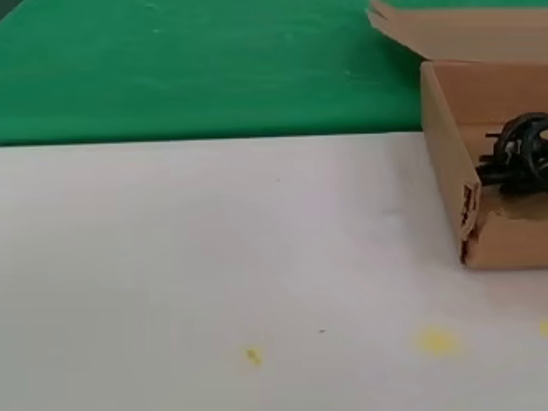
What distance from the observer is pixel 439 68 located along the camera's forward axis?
49.7 centimetres

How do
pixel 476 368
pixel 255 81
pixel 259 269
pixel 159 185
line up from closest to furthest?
1. pixel 476 368
2. pixel 259 269
3. pixel 159 185
4. pixel 255 81

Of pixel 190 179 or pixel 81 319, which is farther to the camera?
pixel 190 179

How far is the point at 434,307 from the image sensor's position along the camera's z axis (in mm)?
366

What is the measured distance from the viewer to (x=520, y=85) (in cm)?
50.0

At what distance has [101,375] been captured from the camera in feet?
1.151

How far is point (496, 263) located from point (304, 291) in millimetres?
115

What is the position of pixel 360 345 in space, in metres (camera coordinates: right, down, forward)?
(0.047, 0.076, 0.350)

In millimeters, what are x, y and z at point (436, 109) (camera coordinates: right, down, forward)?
(113, -67, 443)

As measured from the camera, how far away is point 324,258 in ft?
1.349

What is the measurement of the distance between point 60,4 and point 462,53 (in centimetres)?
55.3

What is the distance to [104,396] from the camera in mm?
338

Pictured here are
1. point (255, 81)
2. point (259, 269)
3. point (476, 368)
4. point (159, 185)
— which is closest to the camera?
point (476, 368)

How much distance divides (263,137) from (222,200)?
114 millimetres

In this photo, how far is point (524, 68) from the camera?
49.2 cm

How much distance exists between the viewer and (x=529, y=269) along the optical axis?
382 mm

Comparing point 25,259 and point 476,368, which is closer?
point 476,368

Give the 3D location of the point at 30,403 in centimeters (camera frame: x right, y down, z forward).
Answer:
(-12.3, 10.0, 34.0)

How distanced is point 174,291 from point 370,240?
0.422 ft

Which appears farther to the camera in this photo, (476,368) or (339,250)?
(339,250)

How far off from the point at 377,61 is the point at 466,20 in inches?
4.16

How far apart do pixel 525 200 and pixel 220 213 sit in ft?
0.700

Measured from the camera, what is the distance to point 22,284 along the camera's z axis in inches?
16.42
